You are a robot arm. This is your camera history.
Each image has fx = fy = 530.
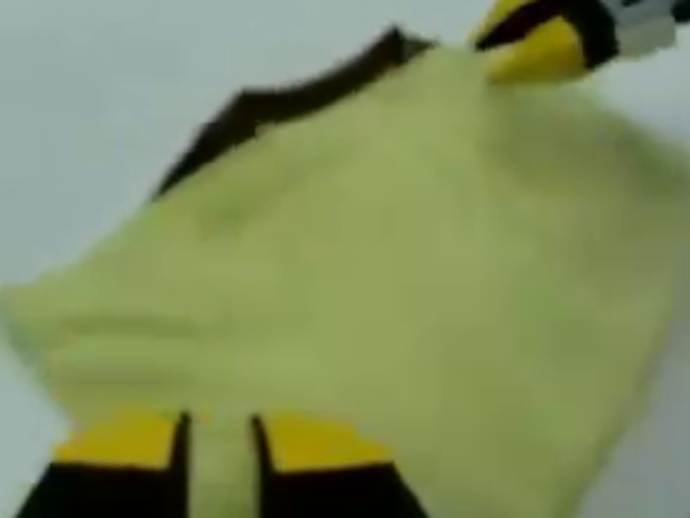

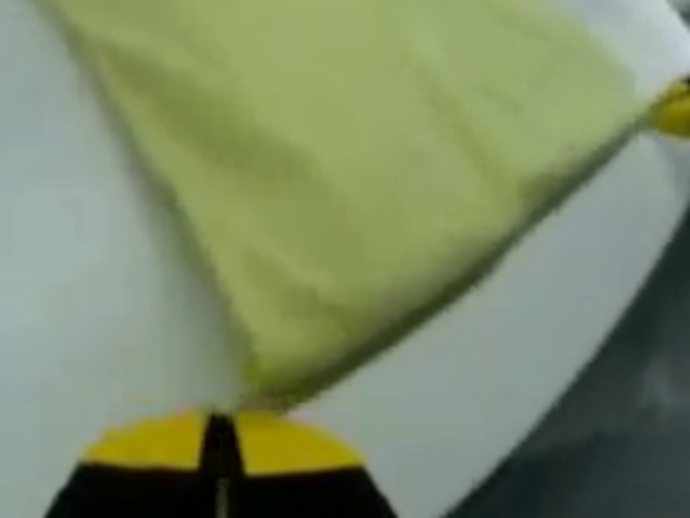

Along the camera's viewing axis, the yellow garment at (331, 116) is 19 cm out.
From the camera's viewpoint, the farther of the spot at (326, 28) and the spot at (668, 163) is the spot at (668, 163).
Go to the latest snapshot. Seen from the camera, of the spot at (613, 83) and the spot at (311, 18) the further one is the spot at (613, 83).
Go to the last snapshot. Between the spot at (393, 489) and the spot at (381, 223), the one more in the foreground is the spot at (393, 489).
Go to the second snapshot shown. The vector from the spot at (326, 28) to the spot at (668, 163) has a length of 29 cm.
